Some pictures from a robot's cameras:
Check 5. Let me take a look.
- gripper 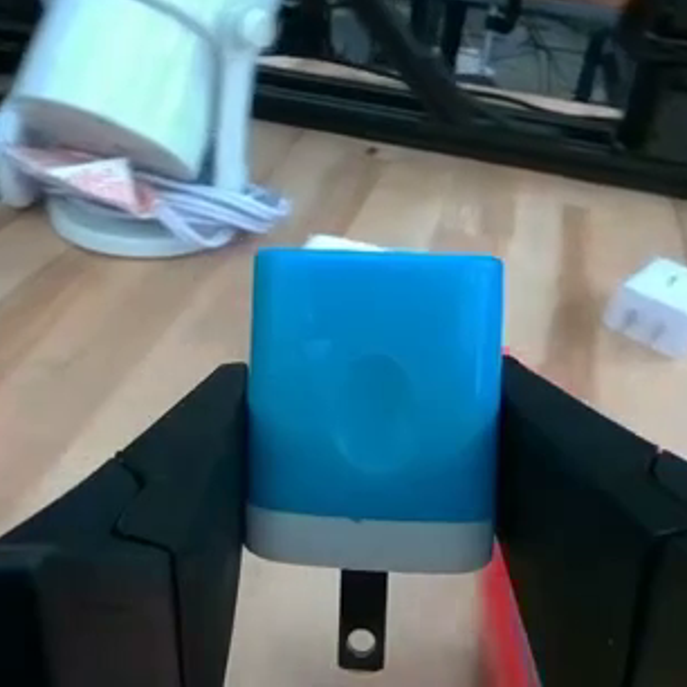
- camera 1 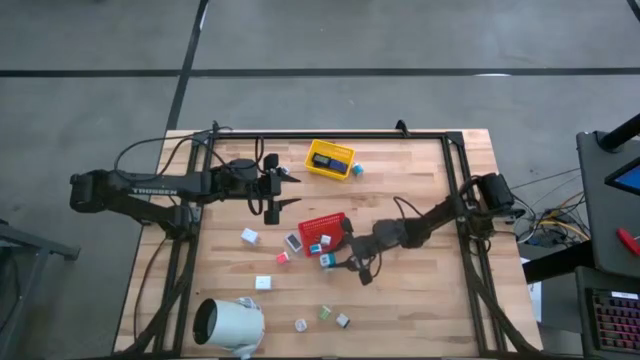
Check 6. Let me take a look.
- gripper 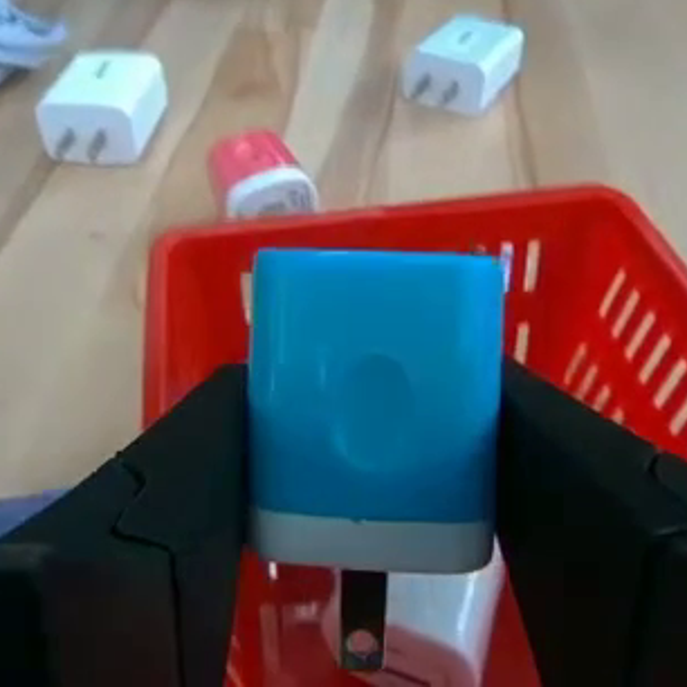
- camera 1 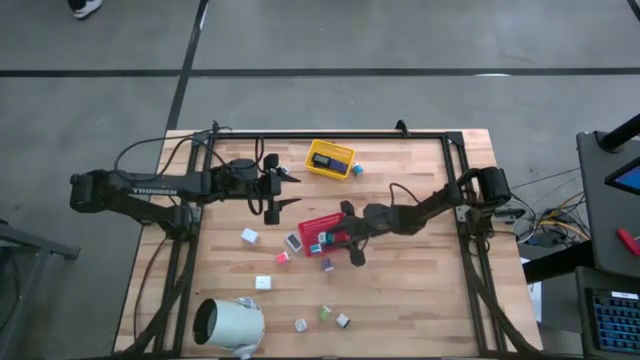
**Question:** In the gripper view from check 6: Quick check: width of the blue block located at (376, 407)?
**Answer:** That'd be about 3.0 cm.

